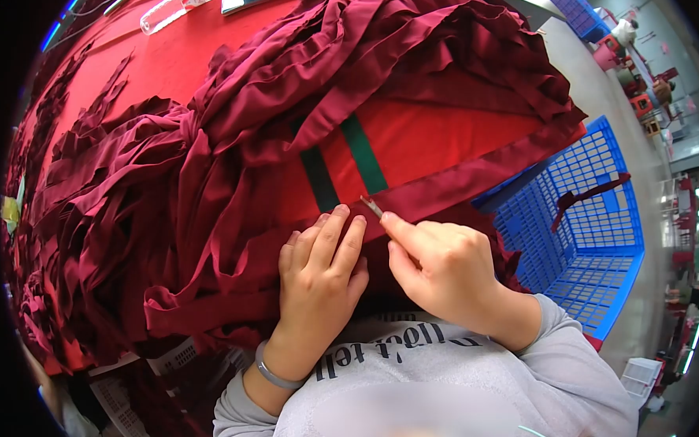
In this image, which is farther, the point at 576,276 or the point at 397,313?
the point at 576,276

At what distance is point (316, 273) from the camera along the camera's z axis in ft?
0.67

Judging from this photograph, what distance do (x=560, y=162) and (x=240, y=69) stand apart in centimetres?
146.3

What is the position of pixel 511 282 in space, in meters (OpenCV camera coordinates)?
(0.699, 0.276, 0.855)

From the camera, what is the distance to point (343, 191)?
0.824ft

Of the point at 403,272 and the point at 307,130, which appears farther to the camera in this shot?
the point at 307,130

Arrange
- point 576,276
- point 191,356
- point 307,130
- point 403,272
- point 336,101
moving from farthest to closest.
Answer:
point 576,276
point 191,356
point 336,101
point 307,130
point 403,272

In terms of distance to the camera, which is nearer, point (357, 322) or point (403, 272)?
point (403, 272)

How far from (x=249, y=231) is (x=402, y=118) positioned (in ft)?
0.69

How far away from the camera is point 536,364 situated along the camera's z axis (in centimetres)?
16.9

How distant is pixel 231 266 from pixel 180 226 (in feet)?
0.21

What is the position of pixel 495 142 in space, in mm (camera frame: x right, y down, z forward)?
(190, -102, 266)

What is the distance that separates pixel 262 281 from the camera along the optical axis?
23.2 cm

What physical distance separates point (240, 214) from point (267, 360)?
15.4 cm

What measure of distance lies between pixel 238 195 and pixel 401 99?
21.4 cm

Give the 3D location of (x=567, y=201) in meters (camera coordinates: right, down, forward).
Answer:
(1.271, -0.112, 0.990)

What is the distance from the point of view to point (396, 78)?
264 mm

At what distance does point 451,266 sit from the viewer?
0.526 feet

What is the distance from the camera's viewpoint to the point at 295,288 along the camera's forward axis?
20.6 cm

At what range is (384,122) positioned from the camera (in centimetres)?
26.4

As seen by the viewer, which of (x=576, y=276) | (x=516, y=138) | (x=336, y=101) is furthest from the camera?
(x=576, y=276)

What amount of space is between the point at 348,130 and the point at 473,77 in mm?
204

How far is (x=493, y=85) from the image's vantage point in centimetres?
27.3
